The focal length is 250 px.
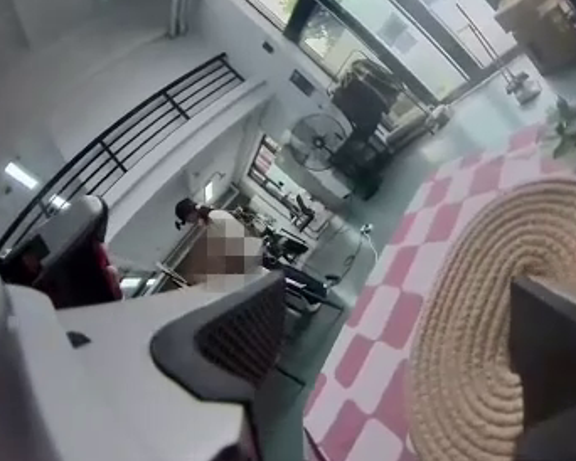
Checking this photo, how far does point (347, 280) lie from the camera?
2460 millimetres

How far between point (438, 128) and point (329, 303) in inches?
95.70

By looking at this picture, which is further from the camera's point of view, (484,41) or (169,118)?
(169,118)

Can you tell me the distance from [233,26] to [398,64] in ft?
9.984

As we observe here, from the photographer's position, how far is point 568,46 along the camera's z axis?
75.8 centimetres

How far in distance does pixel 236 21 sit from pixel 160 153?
2.492 m

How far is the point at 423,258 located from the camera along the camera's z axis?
385 mm

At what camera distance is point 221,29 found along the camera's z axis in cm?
398.1

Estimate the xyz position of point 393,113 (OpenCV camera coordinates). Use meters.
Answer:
(1.641, -1.891, 3.600)

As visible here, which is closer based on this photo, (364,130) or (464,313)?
(464,313)

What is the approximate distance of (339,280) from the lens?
8.660ft

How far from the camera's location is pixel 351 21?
2.606 metres

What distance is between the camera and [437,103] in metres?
2.796

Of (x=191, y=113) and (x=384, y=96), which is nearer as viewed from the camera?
(x=384, y=96)

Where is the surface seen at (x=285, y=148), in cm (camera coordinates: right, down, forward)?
(-10.1, -151.6, 481.0)

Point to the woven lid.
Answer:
(533, 251)

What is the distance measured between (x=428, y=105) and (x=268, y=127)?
3.533m

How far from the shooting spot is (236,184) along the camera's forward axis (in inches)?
336.66
